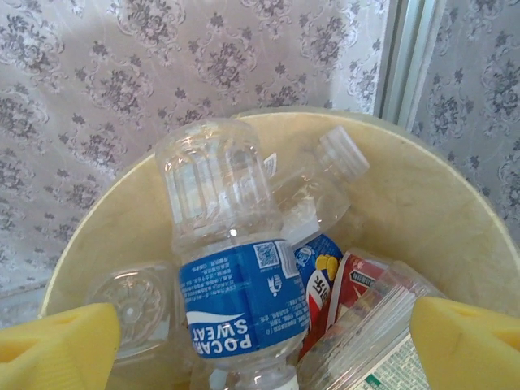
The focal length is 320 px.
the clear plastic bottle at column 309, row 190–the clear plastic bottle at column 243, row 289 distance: 0.104 m
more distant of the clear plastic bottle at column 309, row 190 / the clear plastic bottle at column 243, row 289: the clear plastic bottle at column 309, row 190
